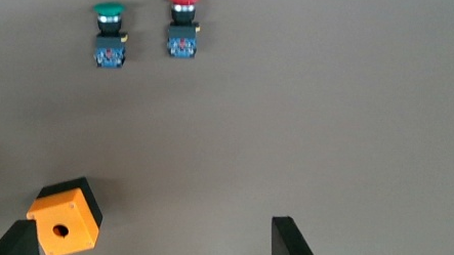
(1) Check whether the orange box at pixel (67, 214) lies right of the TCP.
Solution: nope
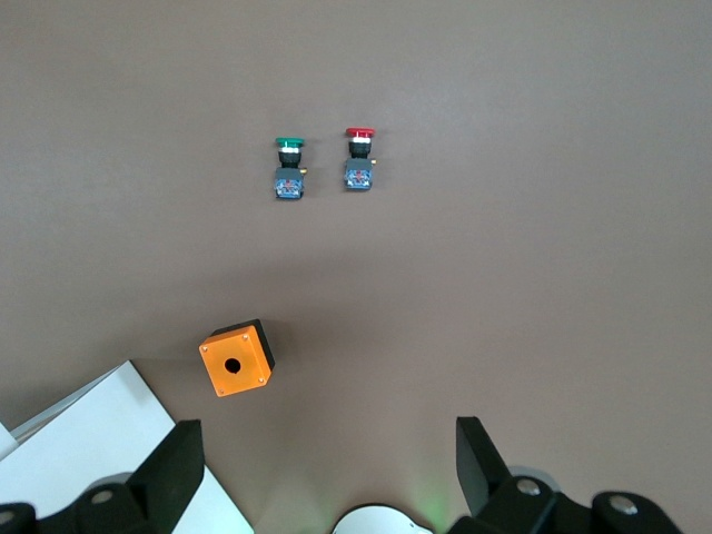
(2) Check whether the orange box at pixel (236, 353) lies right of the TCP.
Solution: nope
